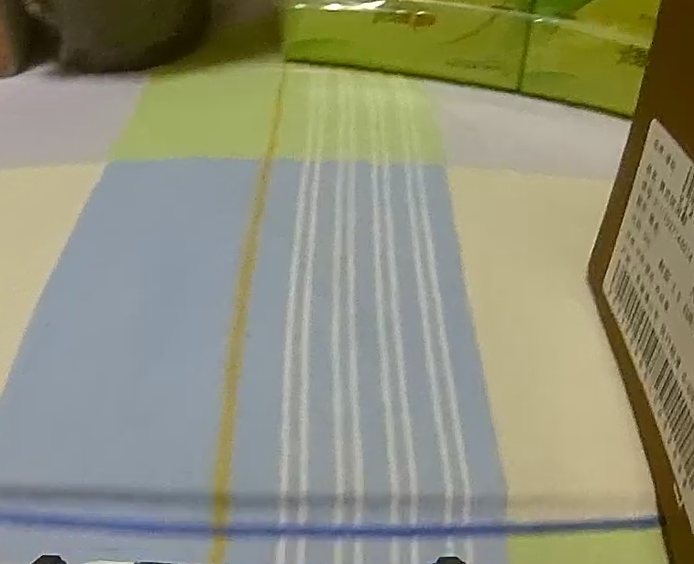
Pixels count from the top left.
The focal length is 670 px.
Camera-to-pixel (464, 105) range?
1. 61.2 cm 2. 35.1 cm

2

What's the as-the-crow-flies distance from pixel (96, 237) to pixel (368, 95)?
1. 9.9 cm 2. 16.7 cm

2

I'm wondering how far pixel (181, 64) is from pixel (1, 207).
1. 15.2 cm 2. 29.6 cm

1

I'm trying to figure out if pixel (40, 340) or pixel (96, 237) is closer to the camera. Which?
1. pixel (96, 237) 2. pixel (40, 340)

2

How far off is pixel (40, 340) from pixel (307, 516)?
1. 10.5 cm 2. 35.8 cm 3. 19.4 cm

1

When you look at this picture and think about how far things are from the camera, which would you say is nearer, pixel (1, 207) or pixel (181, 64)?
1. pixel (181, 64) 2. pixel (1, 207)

2

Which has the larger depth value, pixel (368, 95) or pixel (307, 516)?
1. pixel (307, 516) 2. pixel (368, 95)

2

